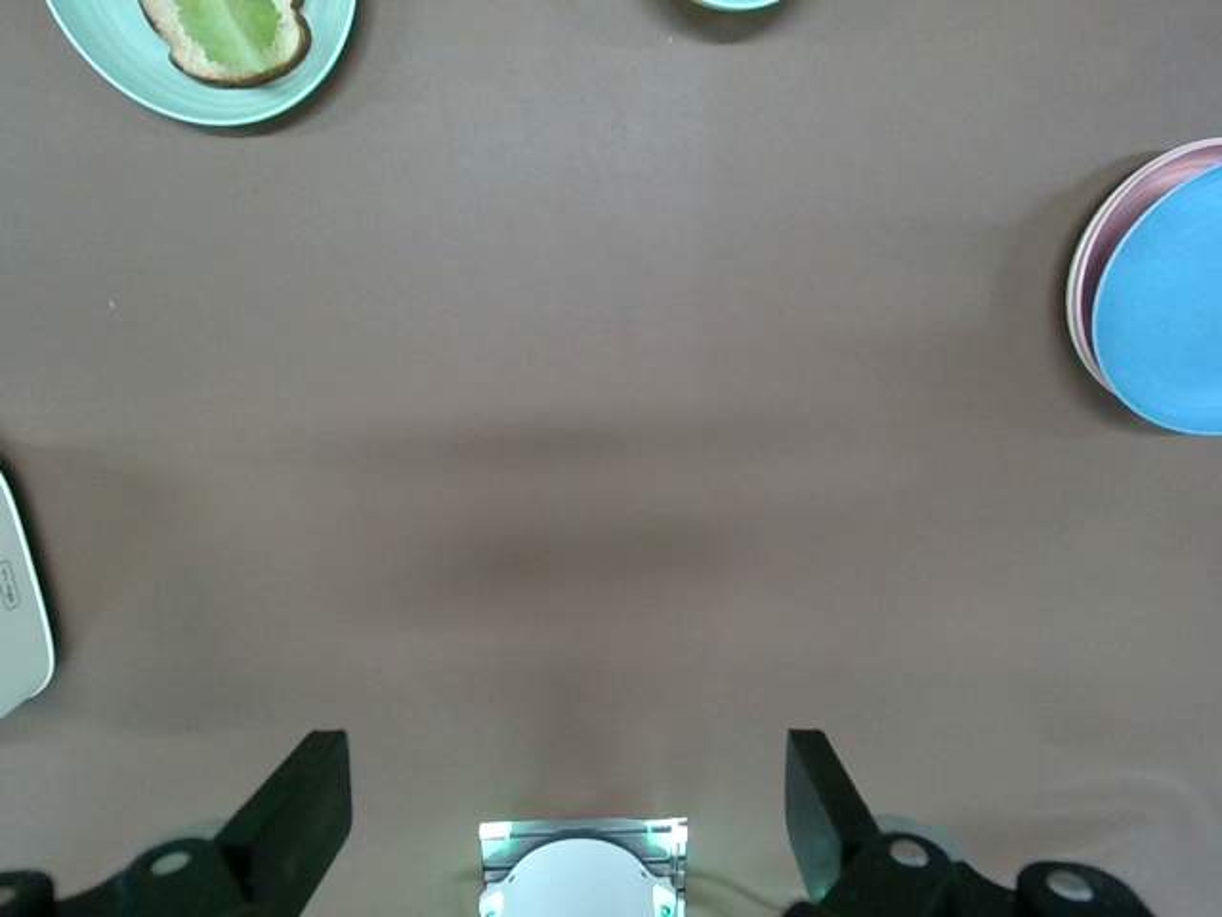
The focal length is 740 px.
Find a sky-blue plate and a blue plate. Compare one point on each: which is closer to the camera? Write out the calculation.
Sky-blue plate: at (111, 33), depth ≈ 48.1 cm
Blue plate: at (1159, 285), depth ≈ 56.4 cm
Depths: 48.1 < 56.4
Closer: sky-blue plate
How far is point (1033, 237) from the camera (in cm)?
55.7
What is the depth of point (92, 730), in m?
0.639
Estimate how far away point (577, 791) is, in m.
0.679
